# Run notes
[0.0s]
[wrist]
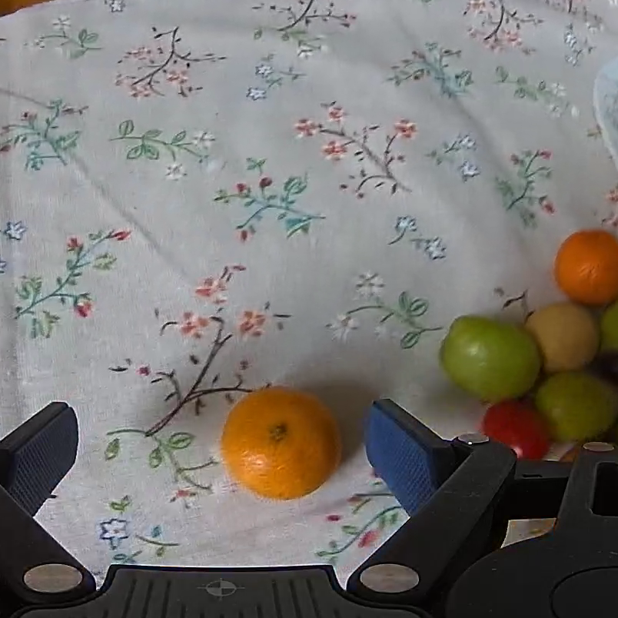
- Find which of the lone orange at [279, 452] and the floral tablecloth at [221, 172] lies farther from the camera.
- the floral tablecloth
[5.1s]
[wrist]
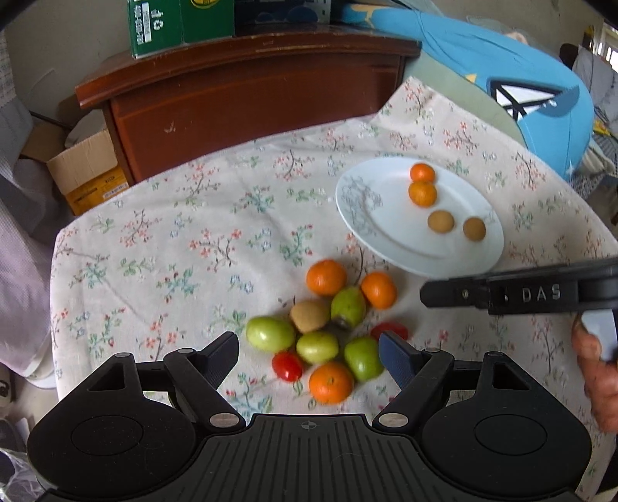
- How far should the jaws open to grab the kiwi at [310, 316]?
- 1.2 in
